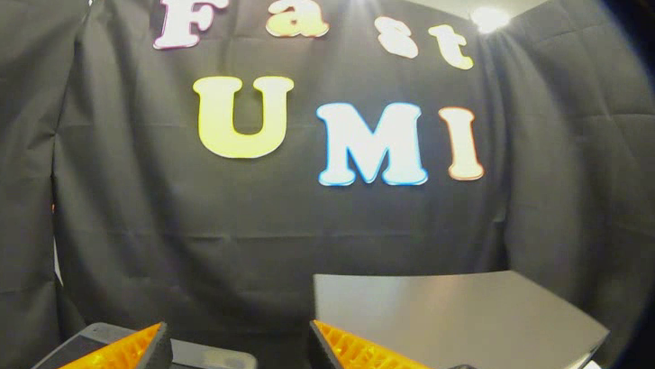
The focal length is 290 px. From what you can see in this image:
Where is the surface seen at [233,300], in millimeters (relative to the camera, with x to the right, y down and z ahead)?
(-279, 426, 819)

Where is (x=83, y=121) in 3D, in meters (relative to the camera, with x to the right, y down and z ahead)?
(-0.743, -0.250, 0.652)

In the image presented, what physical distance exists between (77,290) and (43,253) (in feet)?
0.622

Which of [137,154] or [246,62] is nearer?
[137,154]

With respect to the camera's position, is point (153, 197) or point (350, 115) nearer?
point (153, 197)

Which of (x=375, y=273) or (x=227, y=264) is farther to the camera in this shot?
(x=375, y=273)

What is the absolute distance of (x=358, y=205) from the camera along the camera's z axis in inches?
36.82

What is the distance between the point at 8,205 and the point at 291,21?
3.871 ft

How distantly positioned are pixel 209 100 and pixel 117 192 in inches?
17.62

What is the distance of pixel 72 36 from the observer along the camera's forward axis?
611 mm

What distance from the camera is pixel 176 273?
0.774 m

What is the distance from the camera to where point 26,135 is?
483 mm

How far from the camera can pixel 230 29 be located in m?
0.867

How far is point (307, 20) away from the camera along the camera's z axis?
93.7cm

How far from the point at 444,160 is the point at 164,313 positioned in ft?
3.661

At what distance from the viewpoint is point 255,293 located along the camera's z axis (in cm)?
84.2

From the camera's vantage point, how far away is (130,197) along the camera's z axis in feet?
2.374

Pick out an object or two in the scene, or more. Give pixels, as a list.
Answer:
- grey table (471, 319)
